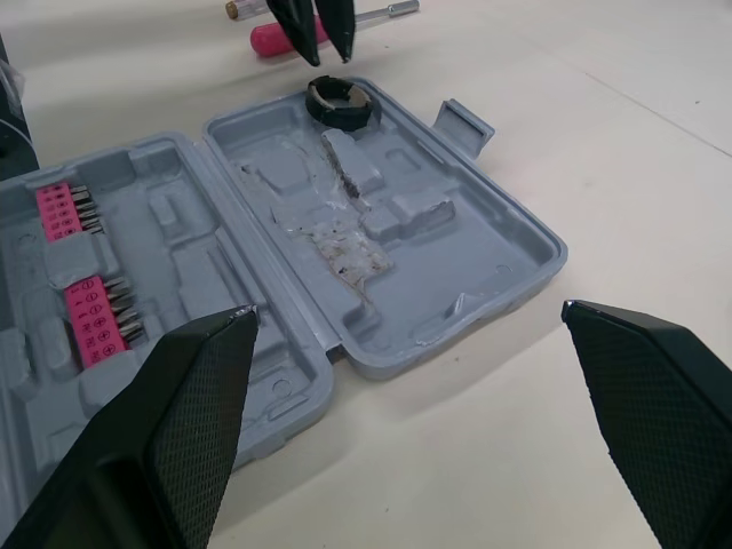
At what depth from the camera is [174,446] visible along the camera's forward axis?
6.2cm

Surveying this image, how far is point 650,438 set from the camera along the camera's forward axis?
7.2 cm

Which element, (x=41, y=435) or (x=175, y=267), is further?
(x=175, y=267)

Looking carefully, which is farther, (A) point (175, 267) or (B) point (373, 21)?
(B) point (373, 21)

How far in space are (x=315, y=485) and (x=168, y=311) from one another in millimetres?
106

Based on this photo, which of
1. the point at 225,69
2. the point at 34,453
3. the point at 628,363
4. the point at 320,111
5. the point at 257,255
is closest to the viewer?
the point at 628,363

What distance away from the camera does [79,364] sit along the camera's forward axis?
188mm

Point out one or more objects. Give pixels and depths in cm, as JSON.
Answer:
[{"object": "black tape roll", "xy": [340, 116], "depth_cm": 28.4}]

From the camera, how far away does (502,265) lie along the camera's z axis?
0.240 meters

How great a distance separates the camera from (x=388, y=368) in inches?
7.52

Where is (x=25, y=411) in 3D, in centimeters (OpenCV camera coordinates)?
(-13.9, 5.3, 18.0)

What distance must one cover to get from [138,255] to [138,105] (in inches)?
6.45

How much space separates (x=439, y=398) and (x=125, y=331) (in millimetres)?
141

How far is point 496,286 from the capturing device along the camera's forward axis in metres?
0.233

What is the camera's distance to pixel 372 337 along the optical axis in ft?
0.703

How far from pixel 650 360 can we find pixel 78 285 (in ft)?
0.738

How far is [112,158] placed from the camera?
25.4 centimetres

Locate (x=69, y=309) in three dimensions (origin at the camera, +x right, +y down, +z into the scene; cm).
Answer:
(-13.6, 1.4, 20.2)
